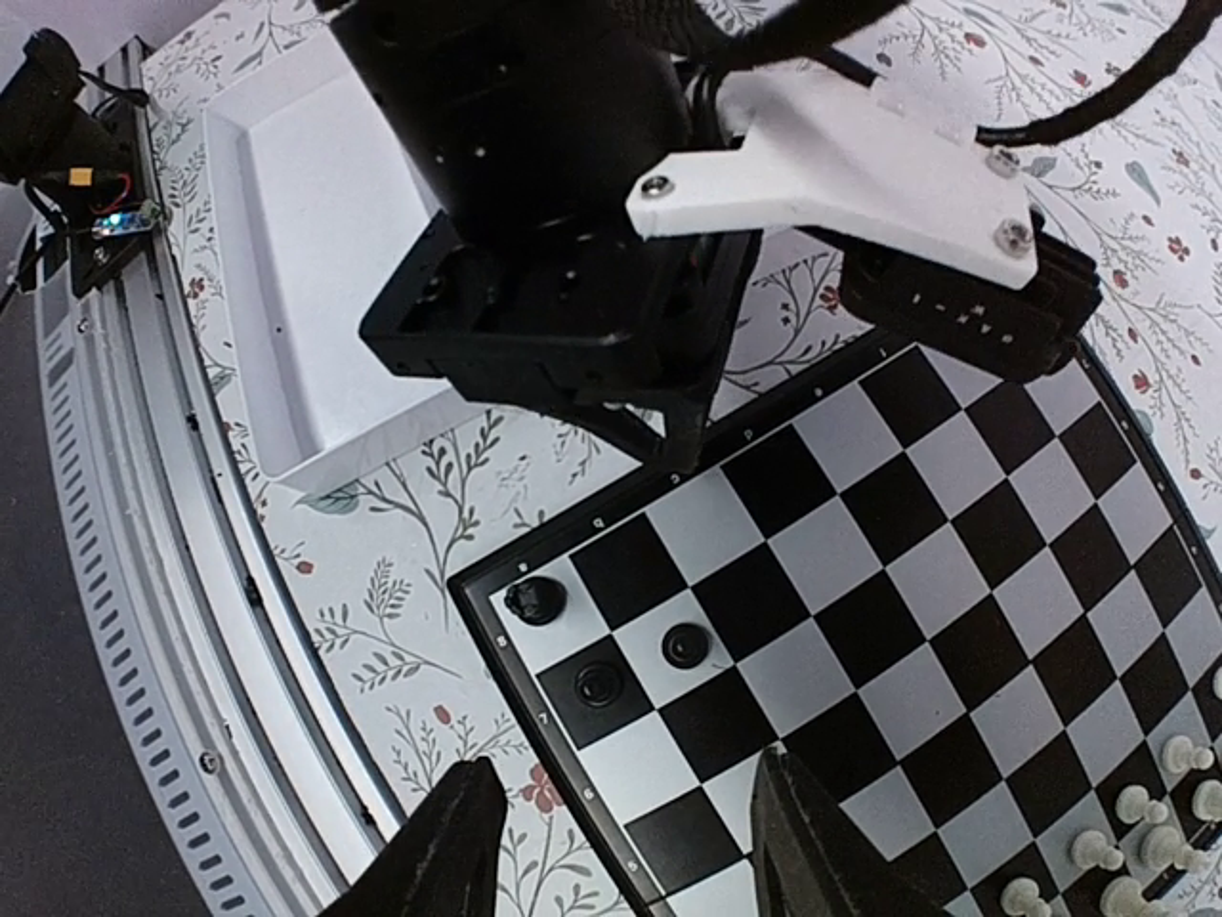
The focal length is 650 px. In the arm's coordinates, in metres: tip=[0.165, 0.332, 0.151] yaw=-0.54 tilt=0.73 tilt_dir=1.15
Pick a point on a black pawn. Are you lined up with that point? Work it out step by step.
Black pawn: pixel (537, 600)
Where the gripper would land if lowered straight down: (662, 705)
Error right in the image ≈ -0.042 m
Error up in the image ≈ 0.038 m
Image right, in the arm's axes = (cos(yaw), sin(yaw)) = (cos(-0.54), sin(-0.54)) = (0.858, -0.514)
Image up, in the arm's axes = (-sin(yaw), cos(yaw)) = (0.514, 0.858)
Move = error right * image right + error up * image up = -0.042 * (0.858, -0.514) + 0.038 * (0.514, 0.858) = (-0.017, 0.054) m
Target = tip + move = (0.165, 0.332) + (-0.017, 0.054) = (0.148, 0.386) m
Length of the move = sqrt((-0.017)^2 + 0.054^2) = 0.057 m
Lined up (within 0.02 m)? 0.057 >= 0.02, so no
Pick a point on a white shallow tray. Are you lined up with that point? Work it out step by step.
White shallow tray: pixel (319, 195)
Where the gripper would land if lowered straight down: (662, 705)
Error right in the image ≈ -0.171 m
Error up in the image ≈ 0.248 m
Image right, in the arm's axes = (cos(yaw), sin(yaw)) = (cos(-0.54), sin(-0.54)) = (0.858, -0.514)
Image up, in the arm's axes = (-sin(yaw), cos(yaw)) = (0.514, 0.858)
Move = error right * image right + error up * image up = -0.171 * (0.858, -0.514) + 0.248 * (0.514, 0.858) = (-0.019, 0.301) m
Target = tip + move = (0.165, 0.332) + (-0.019, 0.301) = (0.146, 0.633) m
Length of the move = sqrt((-0.019)^2 + 0.301^2) = 0.302 m
Lined up (within 0.02 m)? 0.302 >= 0.02, so no
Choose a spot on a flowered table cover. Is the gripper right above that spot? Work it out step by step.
Flowered table cover: pixel (371, 549)
Where the gripper would land if lowered straight down: (662, 705)
Error right in the image ≈ -0.119 m
Error up in the image ≈ 0.060 m
Image right, in the arm's axes = (cos(yaw), sin(yaw)) = (cos(-0.54), sin(-0.54)) = (0.858, -0.514)
Image up, in the arm's axes = (-sin(yaw), cos(yaw)) = (0.514, 0.858)
Move = error right * image right + error up * image up = -0.119 * (0.858, -0.514) + 0.060 * (0.514, 0.858) = (-0.071, 0.113) m
Target = tip + move = (0.165, 0.332) + (-0.071, 0.113) = (0.094, 0.445) m
Length of the move = sqrt((-0.071)^2 + 0.113^2) = 0.133 m
Lined up (within 0.02 m)? 0.133 >= 0.02, so no
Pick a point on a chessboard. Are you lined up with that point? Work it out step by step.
Chessboard: pixel (927, 574)
Where the gripper would land if lowered straight down: (662, 705)
Error right in the image ≈ 0.097 m
Error up in the image ≈ 0.040 m
Image right, in the arm's axes = (cos(yaw), sin(yaw)) = (cos(-0.54), sin(-0.54)) = (0.858, -0.514)
Image up, in the arm's axes = (-sin(yaw), cos(yaw)) = (0.514, 0.858)
Move = error right * image right + error up * image up = 0.097 * (0.858, -0.514) + 0.040 * (0.514, 0.858) = (0.104, -0.016) m
Target = tip + move = (0.165, 0.332) + (0.104, -0.016) = (0.269, 0.316) m
Length of the move = sqrt(0.104^2 + (-0.016)^2) = 0.105 m
Lined up (within 0.02 m)? 0.105 >= 0.02, so no
